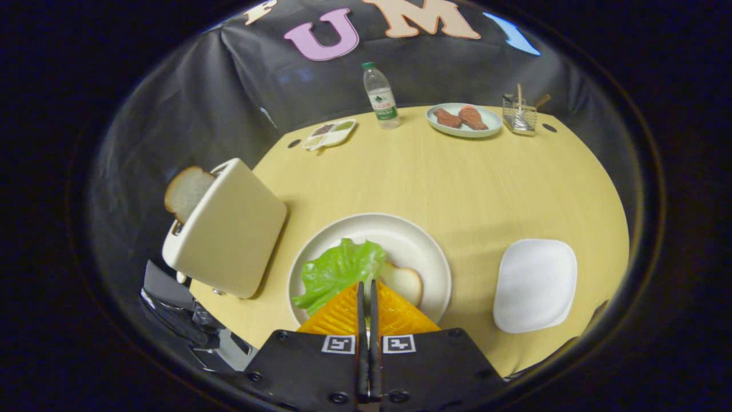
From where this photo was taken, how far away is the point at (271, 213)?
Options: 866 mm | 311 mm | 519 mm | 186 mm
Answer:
311 mm
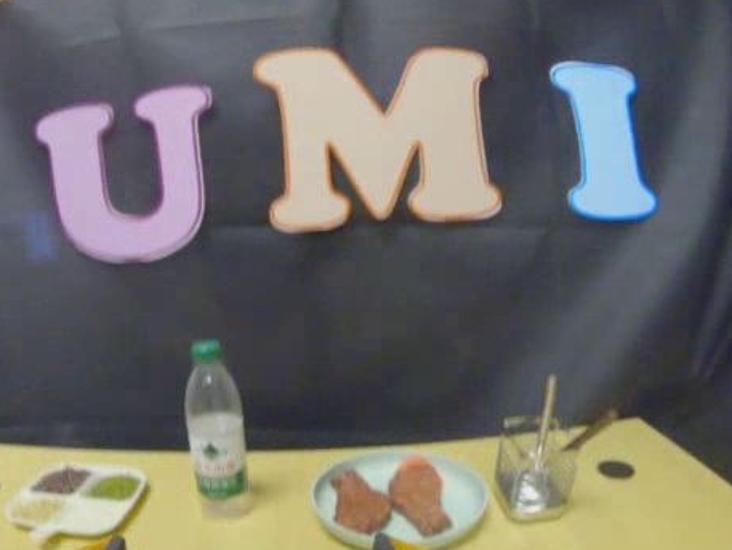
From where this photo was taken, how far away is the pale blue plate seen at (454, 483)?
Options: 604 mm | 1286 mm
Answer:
604 mm
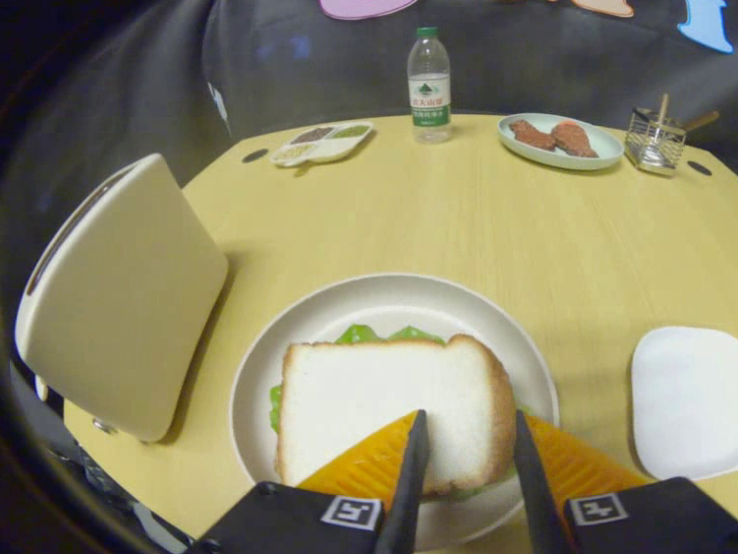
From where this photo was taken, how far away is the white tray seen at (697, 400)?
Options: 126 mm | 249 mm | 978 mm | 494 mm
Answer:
126 mm
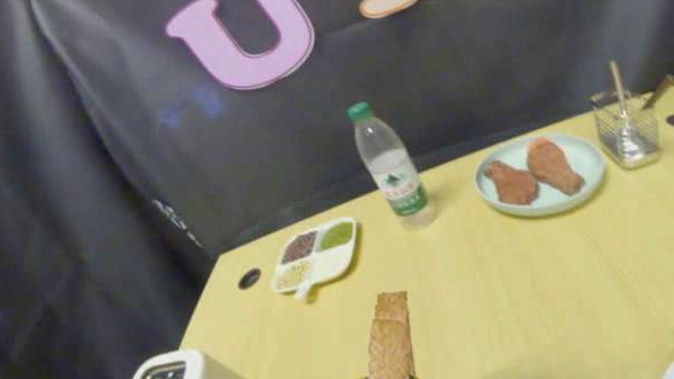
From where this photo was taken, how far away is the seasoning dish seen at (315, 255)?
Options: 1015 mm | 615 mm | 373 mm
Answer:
615 mm
